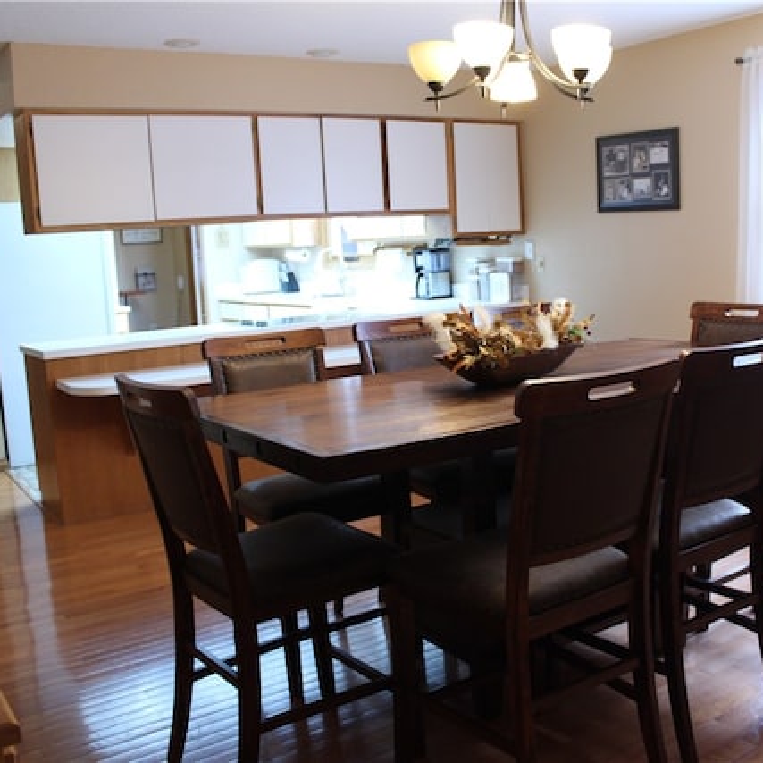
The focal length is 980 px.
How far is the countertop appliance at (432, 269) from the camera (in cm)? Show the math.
Opposite edges: (432, 246), (432, 299)
Real size ~ 35.1 cm
Size in pixels = 299 - 246 = 53 px
Depth = focal length * real size / size in pixels = 980 * 35.1 / 53 = 649.0 cm
